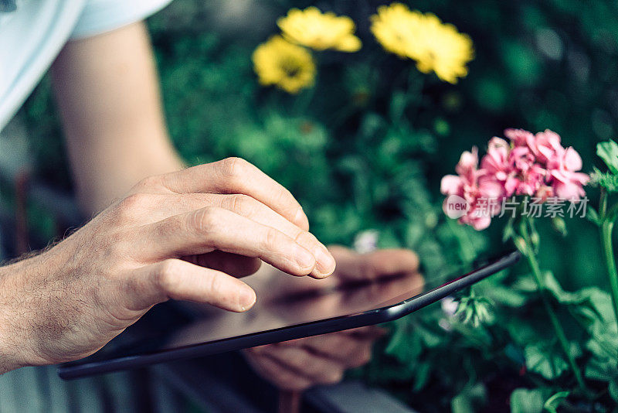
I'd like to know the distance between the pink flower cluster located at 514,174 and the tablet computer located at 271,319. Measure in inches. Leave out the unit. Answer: 7.2
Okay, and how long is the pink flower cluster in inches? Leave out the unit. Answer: 3.0
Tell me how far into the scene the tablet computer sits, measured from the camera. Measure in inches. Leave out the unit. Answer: 17.1
